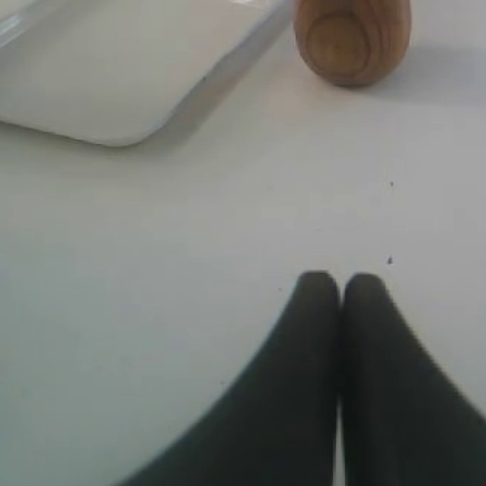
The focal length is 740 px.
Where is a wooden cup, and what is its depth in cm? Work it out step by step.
Pixel: (351, 11)
Edges: (296, 12), (410, 12)
Span in pixels = 410 - 296 = 114 px
Physical span ≈ 7.1 cm
Distance from the camera = focal length · physical span / span in pixels = 740 · 7.1 / 114 = 46.1 cm
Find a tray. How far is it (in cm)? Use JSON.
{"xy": [93, 48], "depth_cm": 54.1}
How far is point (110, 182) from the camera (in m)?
0.41
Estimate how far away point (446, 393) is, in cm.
8.1
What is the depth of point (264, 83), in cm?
49.4
